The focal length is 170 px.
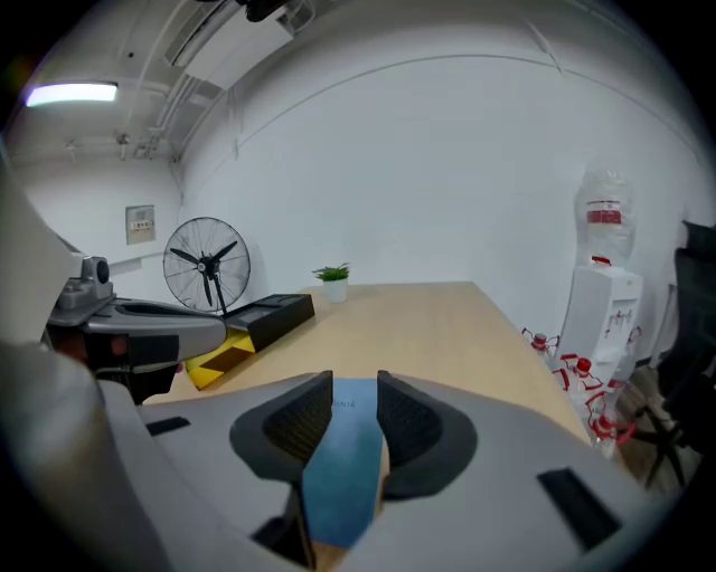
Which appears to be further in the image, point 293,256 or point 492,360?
point 293,256

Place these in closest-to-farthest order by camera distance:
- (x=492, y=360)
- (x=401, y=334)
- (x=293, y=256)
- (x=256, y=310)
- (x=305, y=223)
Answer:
(x=492, y=360), (x=401, y=334), (x=256, y=310), (x=305, y=223), (x=293, y=256)

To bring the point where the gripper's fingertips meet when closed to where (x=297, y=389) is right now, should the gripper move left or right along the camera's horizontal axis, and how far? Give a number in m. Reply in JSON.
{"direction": "left", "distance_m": 0.021}

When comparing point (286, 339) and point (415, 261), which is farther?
point (415, 261)

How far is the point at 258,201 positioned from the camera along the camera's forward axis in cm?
111.3

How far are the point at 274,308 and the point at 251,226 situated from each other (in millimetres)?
1098

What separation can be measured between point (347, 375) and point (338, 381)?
0.02 meters

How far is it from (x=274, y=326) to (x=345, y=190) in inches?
31.54

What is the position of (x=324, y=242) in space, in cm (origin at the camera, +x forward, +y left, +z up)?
(99.4, 19.5, 28.8)

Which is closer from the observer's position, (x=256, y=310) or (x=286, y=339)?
(x=286, y=339)

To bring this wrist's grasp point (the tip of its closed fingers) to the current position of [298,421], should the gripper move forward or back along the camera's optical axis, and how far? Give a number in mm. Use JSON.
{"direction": "back", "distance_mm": 46}

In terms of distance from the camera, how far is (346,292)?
0.70 metres

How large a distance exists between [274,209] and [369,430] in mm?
1322

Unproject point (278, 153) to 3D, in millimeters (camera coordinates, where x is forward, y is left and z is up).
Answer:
(948, 564, 978)

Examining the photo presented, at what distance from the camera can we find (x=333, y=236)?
0.96 m

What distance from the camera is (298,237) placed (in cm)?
105.7

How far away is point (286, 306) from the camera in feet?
1.52

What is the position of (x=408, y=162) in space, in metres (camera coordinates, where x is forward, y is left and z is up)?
(0.699, -0.254, 0.631)

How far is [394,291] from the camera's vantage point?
76.5cm

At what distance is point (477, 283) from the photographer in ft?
2.40

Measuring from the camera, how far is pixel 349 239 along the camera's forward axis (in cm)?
92.8

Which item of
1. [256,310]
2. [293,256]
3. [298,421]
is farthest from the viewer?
[293,256]

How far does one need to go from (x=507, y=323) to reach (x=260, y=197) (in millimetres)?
1570

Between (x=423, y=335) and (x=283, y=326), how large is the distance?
368mm

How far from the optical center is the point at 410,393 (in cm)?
7.6

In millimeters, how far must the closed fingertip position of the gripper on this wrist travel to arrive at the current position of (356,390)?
163

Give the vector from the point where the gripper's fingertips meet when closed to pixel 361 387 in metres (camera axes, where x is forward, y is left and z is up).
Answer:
(0.134, -0.014, -0.096)
